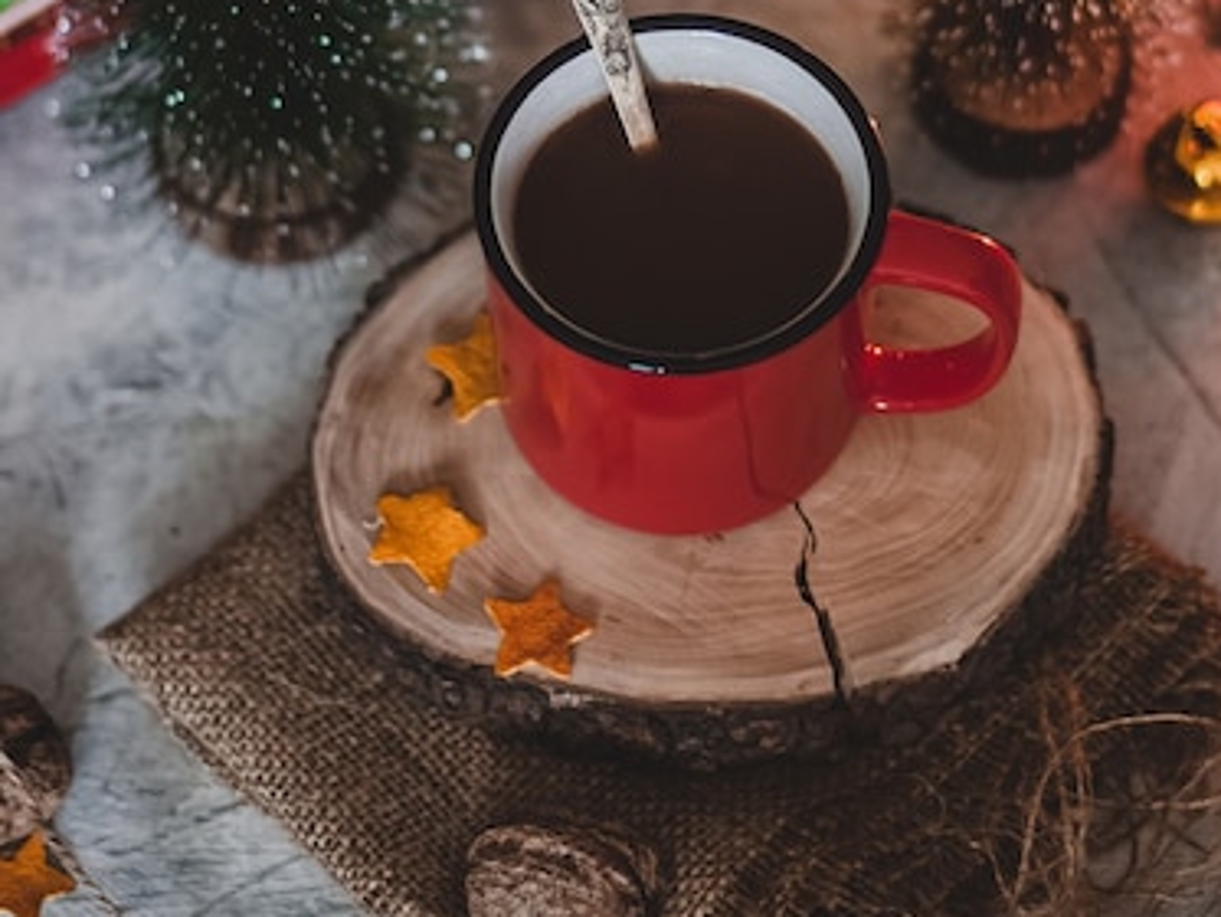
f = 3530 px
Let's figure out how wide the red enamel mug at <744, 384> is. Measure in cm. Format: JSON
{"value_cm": 10.0}
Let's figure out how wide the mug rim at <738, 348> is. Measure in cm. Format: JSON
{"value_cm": 7.7}
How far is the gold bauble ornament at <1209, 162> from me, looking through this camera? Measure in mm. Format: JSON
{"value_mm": 786}
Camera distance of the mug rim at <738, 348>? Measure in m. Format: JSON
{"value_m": 0.648}
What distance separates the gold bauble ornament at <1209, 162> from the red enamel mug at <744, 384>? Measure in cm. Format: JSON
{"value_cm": 17.3}
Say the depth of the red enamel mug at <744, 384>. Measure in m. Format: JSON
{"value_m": 0.654}
